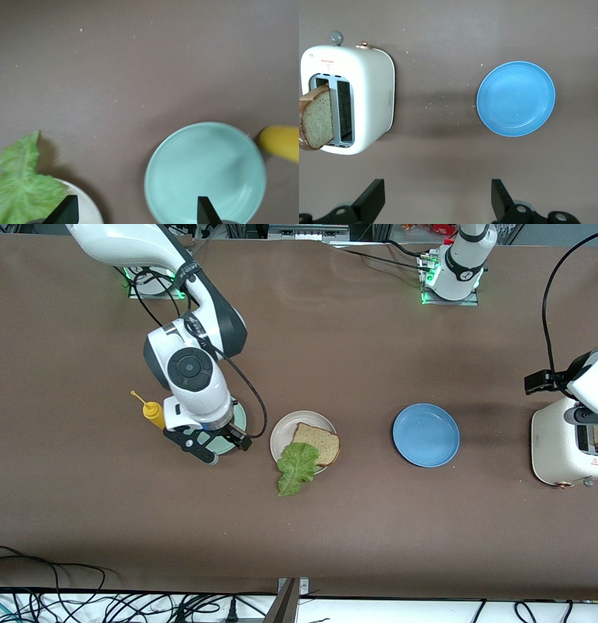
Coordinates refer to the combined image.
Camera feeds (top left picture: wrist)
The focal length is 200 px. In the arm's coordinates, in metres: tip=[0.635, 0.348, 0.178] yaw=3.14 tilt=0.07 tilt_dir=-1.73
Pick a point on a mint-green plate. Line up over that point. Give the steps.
Mint-green plate: at (204, 178)
Where the gripper would land: (145, 156)
Error right in the image ~ 0.103 m
Error up in the image ~ -0.039 m
Image right, in the arm's axes = (cos(yaw), sin(yaw)) = (cos(3.14), sin(3.14)) = (-1.000, 0.002)
Image up, in the arm's axes = (-sin(yaw), cos(yaw)) = (-0.002, -1.000)
Move = error right * image right + error up * image up = 0.103 * (-1.000, 0.002) + (-0.039) * (-0.002, -1.000) = (-0.103, 0.039) m
Goal = tip + move = (0.635, 0.348) + (-0.103, 0.039) = (0.532, 0.387) m
Length of the move = sqrt((-0.103)**2 + 0.039**2) = 0.110 m
Lined up already (within 0.02 m)? 0.110 >= 0.02, so no
